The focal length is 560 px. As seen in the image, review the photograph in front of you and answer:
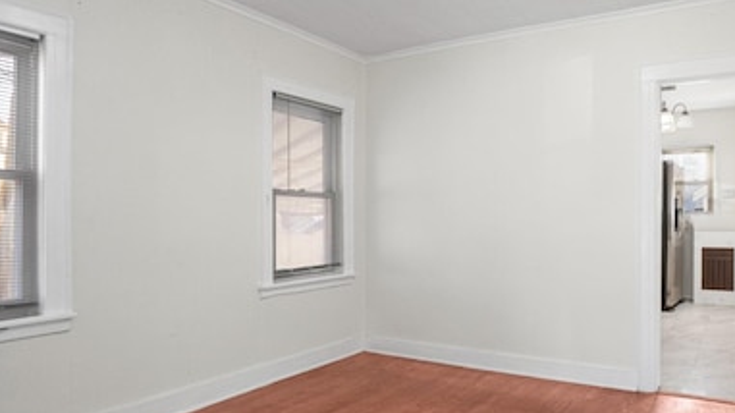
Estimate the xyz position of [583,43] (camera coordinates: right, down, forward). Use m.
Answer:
(1.62, -1.21, 4.02)

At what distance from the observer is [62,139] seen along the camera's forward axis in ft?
10.3

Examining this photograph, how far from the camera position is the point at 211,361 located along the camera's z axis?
12.6 feet

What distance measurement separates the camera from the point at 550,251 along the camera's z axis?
13.6 ft

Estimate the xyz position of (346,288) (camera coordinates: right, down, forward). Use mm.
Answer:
(-169, 733, 4972)

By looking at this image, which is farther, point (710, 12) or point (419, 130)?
point (419, 130)

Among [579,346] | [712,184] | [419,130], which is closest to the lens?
[579,346]

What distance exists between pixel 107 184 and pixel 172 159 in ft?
1.47

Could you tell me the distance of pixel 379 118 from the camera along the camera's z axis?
16.9 ft

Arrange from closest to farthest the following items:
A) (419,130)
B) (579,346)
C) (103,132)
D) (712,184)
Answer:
(103,132) < (579,346) < (419,130) < (712,184)

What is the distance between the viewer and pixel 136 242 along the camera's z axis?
3.45 m

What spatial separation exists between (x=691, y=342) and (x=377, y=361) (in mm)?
3098

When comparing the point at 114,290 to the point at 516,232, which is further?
the point at 516,232

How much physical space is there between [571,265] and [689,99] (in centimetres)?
449

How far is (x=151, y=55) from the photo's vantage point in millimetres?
3550

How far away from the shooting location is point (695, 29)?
3.57m

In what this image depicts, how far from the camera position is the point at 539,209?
422 centimetres

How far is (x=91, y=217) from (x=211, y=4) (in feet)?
5.30

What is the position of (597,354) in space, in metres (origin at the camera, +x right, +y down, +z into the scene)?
(1.70, 1.09, 3.90)

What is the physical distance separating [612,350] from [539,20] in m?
2.51

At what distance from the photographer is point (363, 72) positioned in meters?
5.22

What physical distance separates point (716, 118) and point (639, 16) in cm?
509
